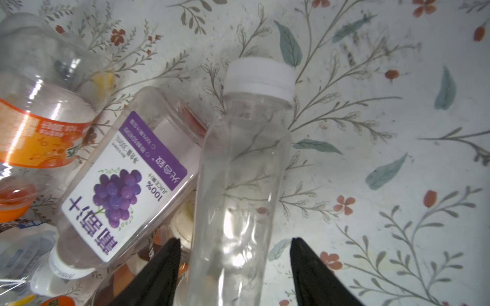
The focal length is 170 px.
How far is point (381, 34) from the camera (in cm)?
11.5
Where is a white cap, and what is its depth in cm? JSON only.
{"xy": [67, 272], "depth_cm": 13.5}
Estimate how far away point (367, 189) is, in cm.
12.5
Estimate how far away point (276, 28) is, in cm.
12.7
